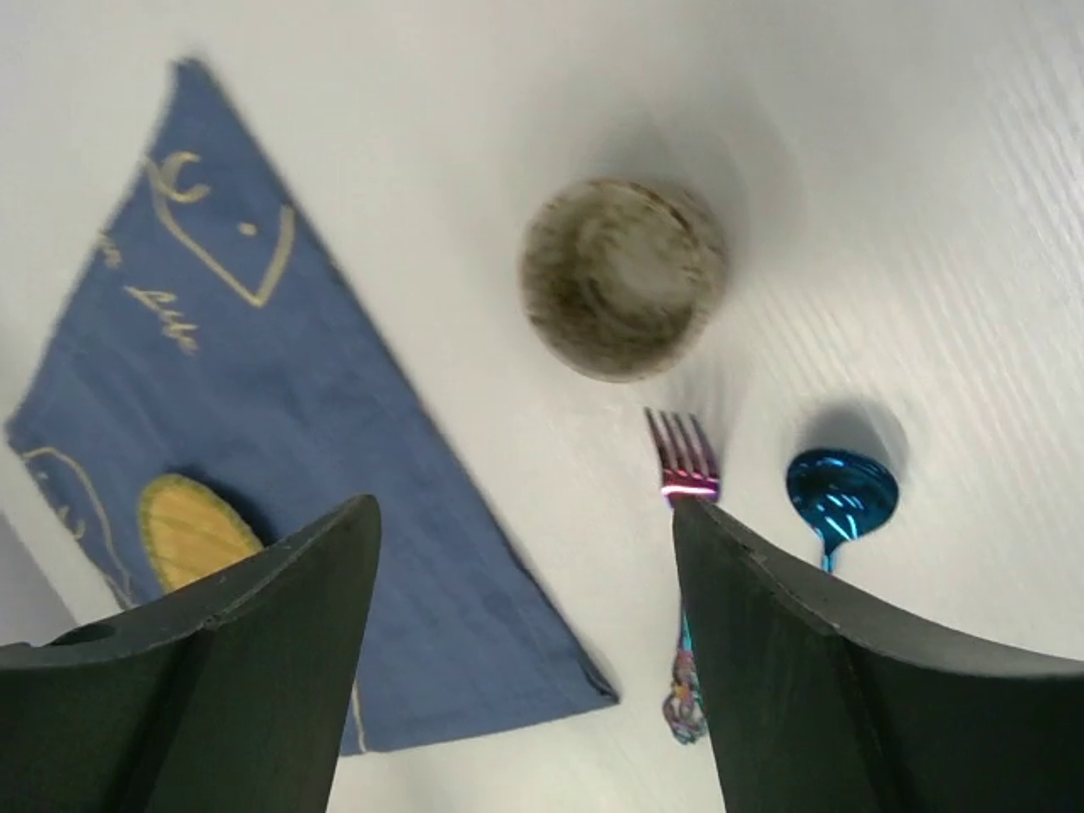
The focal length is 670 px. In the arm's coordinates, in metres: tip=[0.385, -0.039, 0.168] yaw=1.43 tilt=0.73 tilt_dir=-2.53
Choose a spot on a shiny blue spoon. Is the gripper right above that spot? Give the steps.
Shiny blue spoon: pixel (844, 495)
Where the gripper would land: (718, 356)
Offset right in the picture: about 0.055 m
Offset up in the picture: about -0.041 m
Picture right, in the arm's axes = (cos(yaw), sin(yaw)) = (cos(1.43), sin(1.43)) = (0.140, 0.990)
Picture up, in the arm's axes = (-sin(yaw), cos(yaw)) = (-0.990, 0.140)
Move = offset right * picture right + offset up * picture up = 0.055 * (0.140, 0.990) + (-0.041) * (-0.990, 0.140) = (0.048, 0.049) m
New position = tip + move = (0.385, -0.039) + (0.048, 0.049) = (0.433, 0.010) m
Distance to move = sqrt(0.048^2 + 0.049^2) = 0.069 m
Lined up (within 0.02 m)? 0.069 >= 0.02, so no
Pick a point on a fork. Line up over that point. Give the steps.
Fork: pixel (686, 456)
Where the gripper would land: (718, 356)
Offset right in the picture: about -0.010 m
Offset up in the picture: about -0.047 m
Picture right, in the arm's axes = (cos(yaw), sin(yaw)) = (cos(1.43), sin(1.43)) = (0.140, 0.990)
Picture up, in the arm's axes = (-sin(yaw), cos(yaw)) = (-0.990, 0.140)
Move = offset right * picture right + offset up * picture up = -0.010 * (0.140, 0.990) + (-0.047) * (-0.990, 0.140) = (0.045, -0.016) m
New position = tip + move = (0.385, -0.039) + (0.045, -0.016) = (0.430, -0.055) m
Distance to move = sqrt(0.045^2 + (-0.016)^2) = 0.048 m
Lined up already (within 0.02 m)? 0.048 >= 0.02, so no
